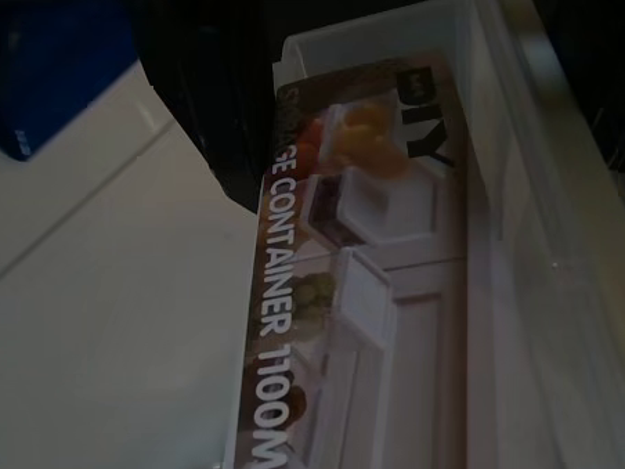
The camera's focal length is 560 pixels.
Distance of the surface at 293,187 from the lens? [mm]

It's about 89mm away.

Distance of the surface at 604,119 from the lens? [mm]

It's about 84mm away.

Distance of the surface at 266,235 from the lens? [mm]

It's about 85mm away.

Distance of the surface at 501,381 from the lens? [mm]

It's about 80mm away.

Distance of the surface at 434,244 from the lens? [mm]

It's about 85mm away.

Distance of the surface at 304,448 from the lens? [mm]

It's about 74mm away.

